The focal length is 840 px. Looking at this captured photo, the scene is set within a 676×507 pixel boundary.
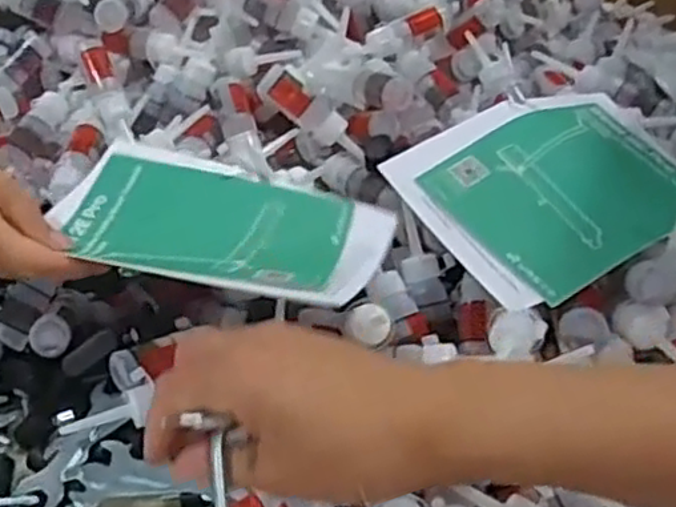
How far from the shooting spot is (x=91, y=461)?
47.6cm

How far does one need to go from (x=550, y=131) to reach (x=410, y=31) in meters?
0.162

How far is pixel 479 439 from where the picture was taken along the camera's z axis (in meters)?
0.310

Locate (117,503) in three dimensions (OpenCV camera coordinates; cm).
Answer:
(-12.9, 14.5, 47.7)

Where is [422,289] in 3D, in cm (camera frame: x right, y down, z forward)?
(5.1, 2.2, 54.8)

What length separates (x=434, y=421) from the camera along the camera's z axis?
0.311 m

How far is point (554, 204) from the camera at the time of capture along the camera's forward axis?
538mm

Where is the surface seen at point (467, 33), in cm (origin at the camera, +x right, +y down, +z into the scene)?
(10.5, -18.5, 71.7)

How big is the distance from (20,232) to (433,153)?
27.3 centimetres

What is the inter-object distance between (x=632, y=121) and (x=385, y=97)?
17.8cm

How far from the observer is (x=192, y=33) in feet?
2.193

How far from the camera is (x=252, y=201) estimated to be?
0.548 metres

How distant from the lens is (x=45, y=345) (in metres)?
0.511

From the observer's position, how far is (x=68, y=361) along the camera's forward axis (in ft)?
1.668

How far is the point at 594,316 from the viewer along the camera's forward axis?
1.623ft

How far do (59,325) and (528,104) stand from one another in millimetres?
349
